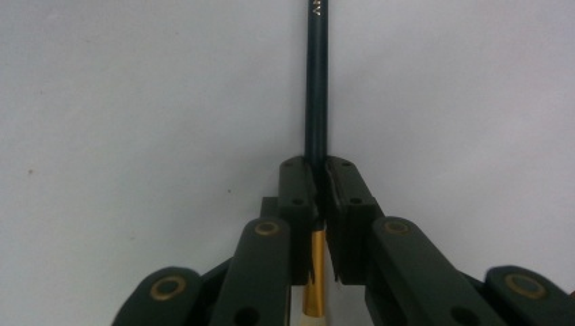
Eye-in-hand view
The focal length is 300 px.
Relative to the camera, the spot at pixel 297,52 sits at a depth of 10.0 centimeters.
Comparing how far the spot at pixel 319,228 and the spot at pixel 526,173 are from the camera, the nearer is the spot at pixel 319,228.
Straight-line distance, the spot at pixel 440,35 to the spot at pixel 285,132: 6.5 centimeters.
The range from the camera to the spot at pixel 285,132 is 10.5 centimeters.
The spot at pixel 319,228 lies at a distance from the spot at pixel 518,26 of about 10.2 centimeters.
The spot at pixel 518,26 is at a depth of 10.6 centimeters.
The estimated depth of the spot at pixel 14,37 from the camera is 9.0 centimeters.
